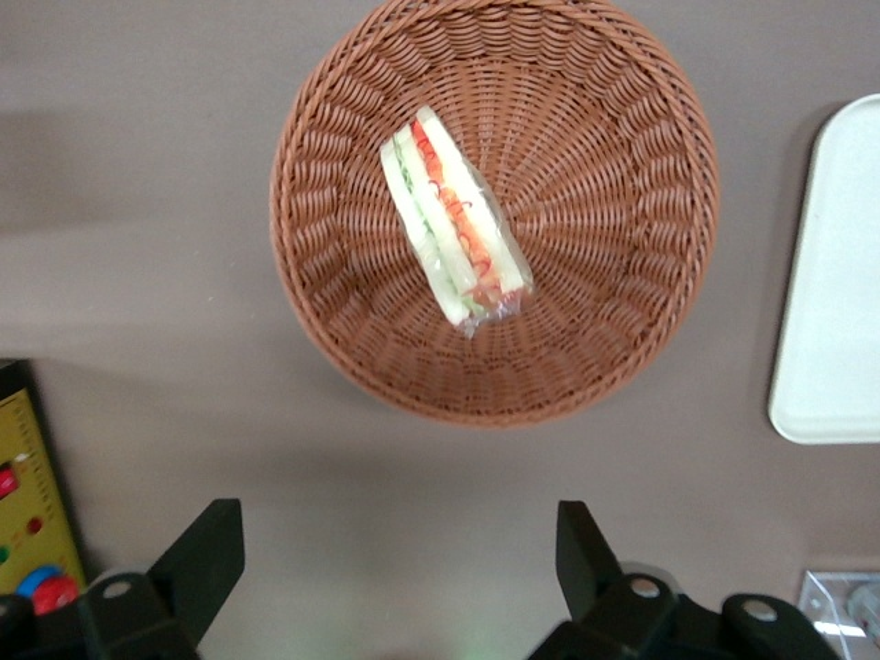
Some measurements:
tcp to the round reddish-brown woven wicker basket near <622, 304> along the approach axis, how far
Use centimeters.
about 23.8 cm
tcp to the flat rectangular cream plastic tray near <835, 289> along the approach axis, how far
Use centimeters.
about 25.0 cm
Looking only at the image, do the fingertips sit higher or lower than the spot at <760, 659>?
higher
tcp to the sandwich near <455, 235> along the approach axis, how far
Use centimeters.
about 14.7 cm
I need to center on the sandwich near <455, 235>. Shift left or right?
right
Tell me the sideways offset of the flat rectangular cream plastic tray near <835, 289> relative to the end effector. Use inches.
12.3 in right
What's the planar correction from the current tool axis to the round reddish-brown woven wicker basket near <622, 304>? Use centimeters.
14.5 cm right and 3.8 cm up
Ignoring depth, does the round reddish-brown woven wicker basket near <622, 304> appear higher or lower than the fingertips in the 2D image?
higher
